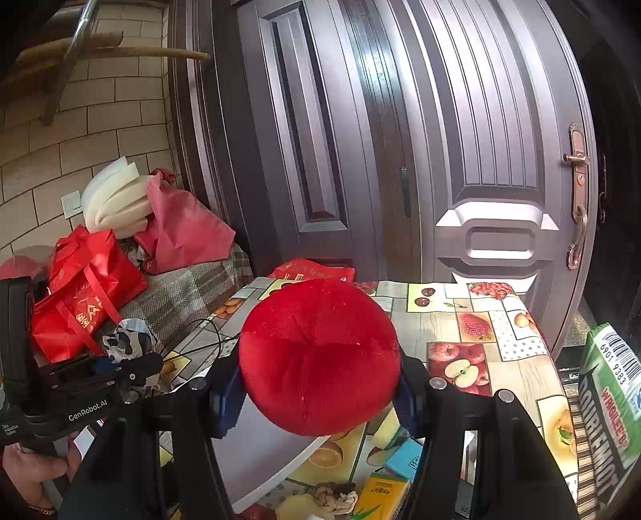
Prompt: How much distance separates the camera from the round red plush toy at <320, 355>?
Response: Maybe 8.2 centimeters.

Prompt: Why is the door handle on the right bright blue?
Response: It isn't blue; it's a bronze or copper colour.

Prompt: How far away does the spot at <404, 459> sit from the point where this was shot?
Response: Roughly 23.0 centimeters.

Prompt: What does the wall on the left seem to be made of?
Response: It seems to be made of pale bricks or brick-shaped tiles.

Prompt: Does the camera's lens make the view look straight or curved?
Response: Curved, like a fisheye lens.

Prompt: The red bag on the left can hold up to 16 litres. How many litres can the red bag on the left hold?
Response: The red bag can hold up to 16 litres.

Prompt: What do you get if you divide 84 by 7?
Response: Dividing 84 by 7 gives 12.

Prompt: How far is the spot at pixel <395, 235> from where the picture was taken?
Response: Approximately 74.0 centimeters.

